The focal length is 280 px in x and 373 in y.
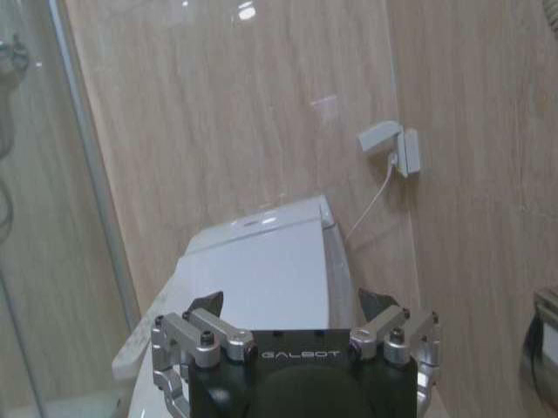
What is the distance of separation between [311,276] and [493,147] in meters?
0.343

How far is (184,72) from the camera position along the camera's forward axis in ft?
3.180

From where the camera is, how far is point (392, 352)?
0.391 ft

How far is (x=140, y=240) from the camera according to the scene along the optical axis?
1.049 metres

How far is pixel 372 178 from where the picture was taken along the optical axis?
92.9 centimetres

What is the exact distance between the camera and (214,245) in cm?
71.8

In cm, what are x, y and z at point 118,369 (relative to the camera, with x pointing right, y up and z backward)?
(-31.5, -22.9, -54.2)

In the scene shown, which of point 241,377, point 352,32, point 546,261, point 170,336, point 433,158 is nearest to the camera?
point 241,377

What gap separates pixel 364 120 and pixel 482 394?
24.70 inches

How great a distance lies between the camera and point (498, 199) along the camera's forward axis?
0.446m

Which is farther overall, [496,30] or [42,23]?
[42,23]

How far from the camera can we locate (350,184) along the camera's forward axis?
0.942 meters

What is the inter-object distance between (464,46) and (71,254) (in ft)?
3.834

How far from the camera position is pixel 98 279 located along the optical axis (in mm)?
1011

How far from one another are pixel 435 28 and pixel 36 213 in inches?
45.38

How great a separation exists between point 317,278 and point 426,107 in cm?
42.3

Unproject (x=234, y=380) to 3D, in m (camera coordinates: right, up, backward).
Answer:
(-0.018, -0.049, -0.110)

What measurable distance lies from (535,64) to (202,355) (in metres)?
0.444

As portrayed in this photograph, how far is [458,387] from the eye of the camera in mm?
713

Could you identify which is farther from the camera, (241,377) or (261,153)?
(261,153)

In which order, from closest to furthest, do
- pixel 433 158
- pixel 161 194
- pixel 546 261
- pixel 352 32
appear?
pixel 546 261 → pixel 433 158 → pixel 352 32 → pixel 161 194

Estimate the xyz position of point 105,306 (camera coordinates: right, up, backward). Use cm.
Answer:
(-63.8, -25.6, -101.9)
